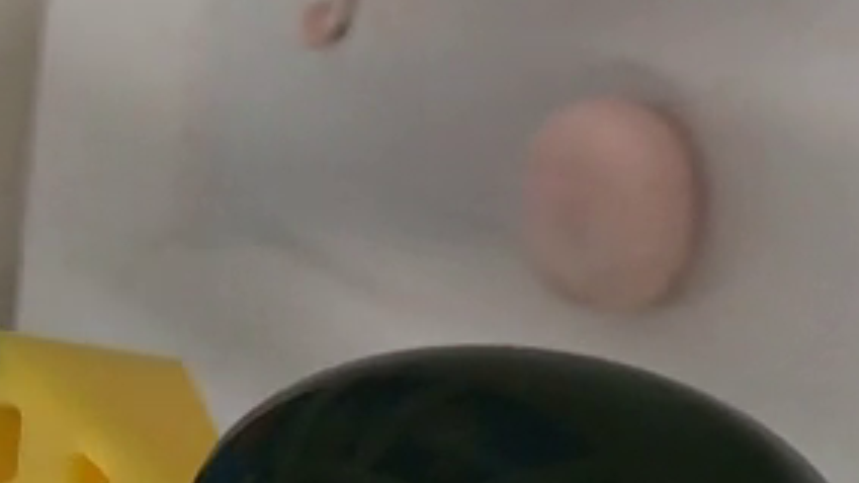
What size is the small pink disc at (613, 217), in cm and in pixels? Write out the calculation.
Actual span ≈ 4.7 cm
Edge pixels: (608, 307), (620, 98)
Apparent span = √((620 − 608)² + (307 − 98)²) = 209 px
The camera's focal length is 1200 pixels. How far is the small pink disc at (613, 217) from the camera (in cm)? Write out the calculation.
Distance from the camera = focal length × actual span ÷ apparent span = 1200 × 4.7 ÷ 209 = 27.0 cm
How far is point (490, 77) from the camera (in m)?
0.329
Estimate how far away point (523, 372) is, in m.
0.076
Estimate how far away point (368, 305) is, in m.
0.374
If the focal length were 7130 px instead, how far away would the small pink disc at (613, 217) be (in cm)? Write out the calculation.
Distance from the camera = focal length × actual span ÷ apparent span = 7130 × 4.7 ÷ 209 = 160.3 cm
